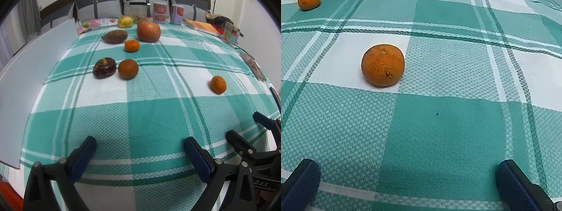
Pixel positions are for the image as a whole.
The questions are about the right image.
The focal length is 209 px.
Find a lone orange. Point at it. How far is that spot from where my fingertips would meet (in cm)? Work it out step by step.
Where the fingertips would meet: pixel (408, 159), depth ≈ 12.9 cm
Lone orange: pixel (383, 65), depth ≈ 14.0 cm
Ahead = object depth - fingertip depth = 14.0 - 12.9 = 1.1 cm
Right of the fingertips ≈ -1.7 cm
Down from the fingertips ≈ -6.2 cm
Straight-line distance = √(ahead² + right² + down²) = √(1.1² + (-1.7)² + (-6.2)²) = 6.5 cm
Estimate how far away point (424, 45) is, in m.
0.19
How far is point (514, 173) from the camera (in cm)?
9.0
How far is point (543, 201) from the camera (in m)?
0.07
